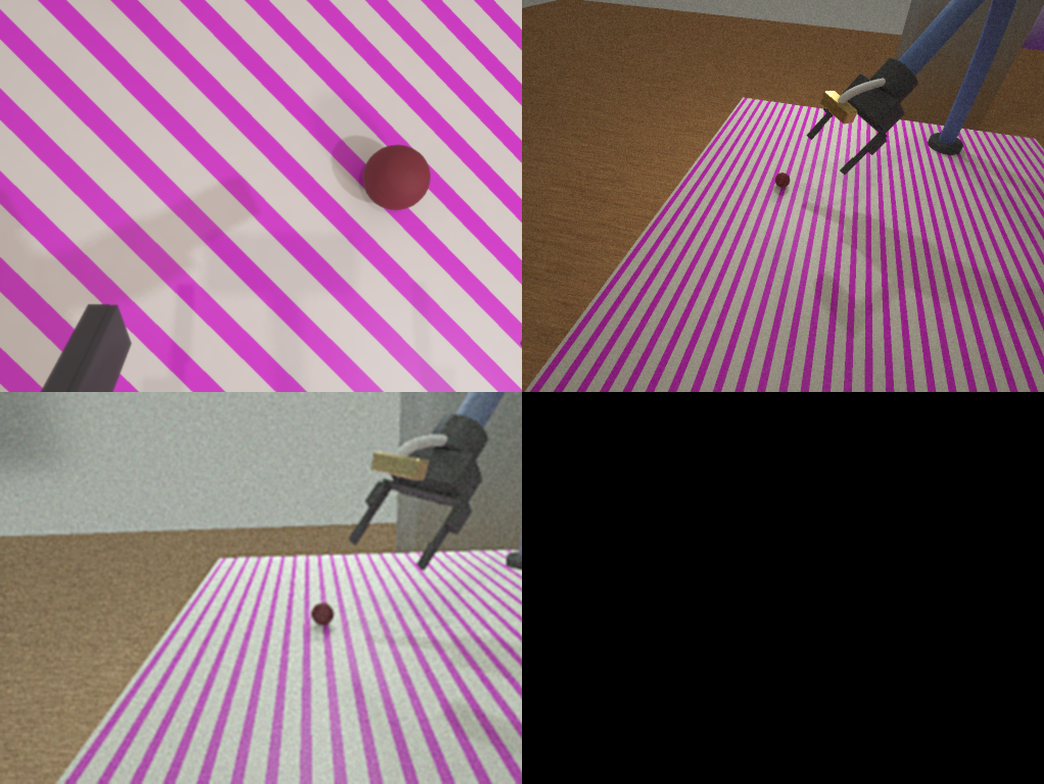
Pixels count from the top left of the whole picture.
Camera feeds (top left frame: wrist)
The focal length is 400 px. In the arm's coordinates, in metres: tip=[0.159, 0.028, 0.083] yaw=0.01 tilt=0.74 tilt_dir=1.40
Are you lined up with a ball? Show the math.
Ball: at (396, 176)
Where the gripper would land if lowered vertically: (276, 292)
Gap right in the picture ~ 0.054 m
Gap up in the picture ~ 0.056 m
Picture right, in the arm's axes = (cos(yaw), sin(yaw)) = (cos(0.01), sin(0.01)) = (1.000, 0.010)
Picture up, in the arm's axes = (-sin(yaw), cos(yaw)) = (-0.010, 1.000)
Move = gap right * picture right + gap up * picture up = 0.054 * (1.000, 0.010) + 0.056 * (-0.010, 1.000) = (0.053, 0.057) m
Target = tip + move = (0.159, 0.028) + (0.053, 0.057) = (0.212, 0.085) m
Length of the move = sqrt(0.053**2 + 0.057**2) = 0.078 m
Lined up (within 0.02 m)? 0.078 >= 0.02, so no
